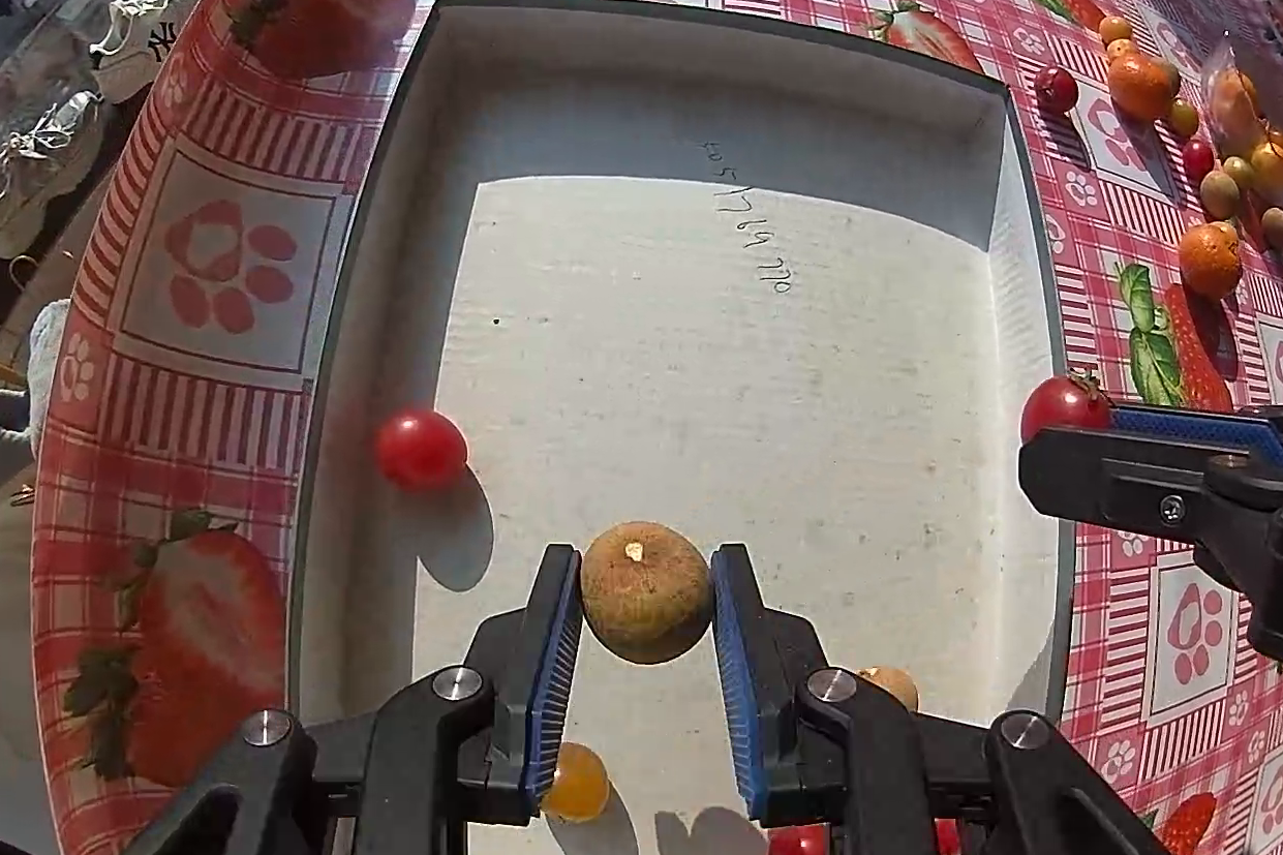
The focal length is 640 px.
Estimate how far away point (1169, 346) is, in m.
0.213
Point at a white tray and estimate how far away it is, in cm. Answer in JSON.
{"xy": [557, 273], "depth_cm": 18.9}
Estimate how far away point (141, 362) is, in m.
0.143
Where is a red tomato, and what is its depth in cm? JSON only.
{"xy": [420, 446], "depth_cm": 15.7}
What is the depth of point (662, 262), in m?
0.192
